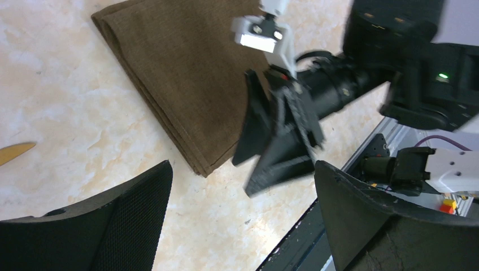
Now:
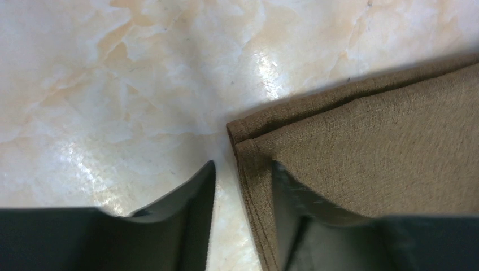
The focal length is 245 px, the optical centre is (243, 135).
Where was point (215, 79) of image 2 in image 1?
out of view
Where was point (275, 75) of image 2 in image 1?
out of view
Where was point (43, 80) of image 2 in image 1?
out of view
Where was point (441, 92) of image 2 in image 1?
out of view
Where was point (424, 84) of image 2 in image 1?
out of view
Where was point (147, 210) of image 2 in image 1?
on the gripper
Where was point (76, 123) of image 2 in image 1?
out of view
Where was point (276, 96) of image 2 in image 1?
out of view
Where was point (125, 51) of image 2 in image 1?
out of view
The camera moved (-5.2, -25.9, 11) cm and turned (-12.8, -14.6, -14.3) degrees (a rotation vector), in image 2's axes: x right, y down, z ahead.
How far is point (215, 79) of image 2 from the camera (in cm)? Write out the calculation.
Same point in image 1: out of view, so can't triangulate
Depth by eye ≈ 13.6 cm
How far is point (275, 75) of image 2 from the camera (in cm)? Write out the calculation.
Same point in image 1: out of view, so can't triangulate
Depth by eye ≈ 14.5 cm
